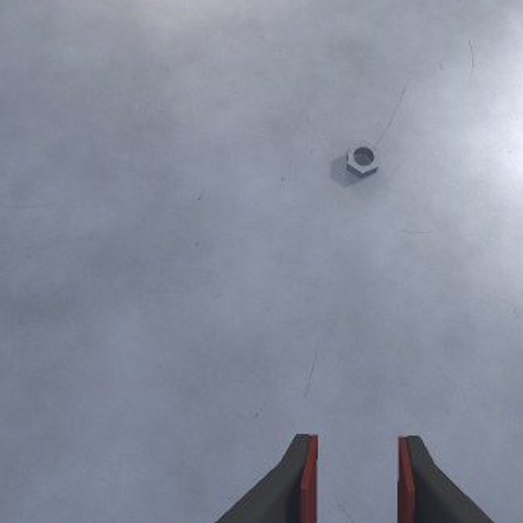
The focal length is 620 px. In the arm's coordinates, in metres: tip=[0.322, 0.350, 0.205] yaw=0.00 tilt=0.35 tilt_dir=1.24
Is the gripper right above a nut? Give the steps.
Nut: at (363, 150)
Going straight down, the gripper lands at: (323, 449)
Offset right in the image: about 0.016 m
Offset up in the image: about 0.144 m
Image right, in the arm's axes = (cos(yaw), sin(yaw)) = (cos(0.00), sin(0.00)) = (1.000, 0.000)
Image up, in the arm's axes = (-sin(yaw), cos(yaw)) = (0.000, 1.000)
Move = offset right * image right + offset up * image up = 0.016 * (1.000, 0.000) + 0.144 * (0.000, 1.000) = (0.016, 0.144) m
Target = tip + move = (0.322, 0.350) + (0.016, 0.144) = (0.338, 0.494) m
Length of the move = sqrt(0.016^2 + 0.144^2) = 0.145 m
Lined up (within 0.02 m)? 0.145 >= 0.02, so no
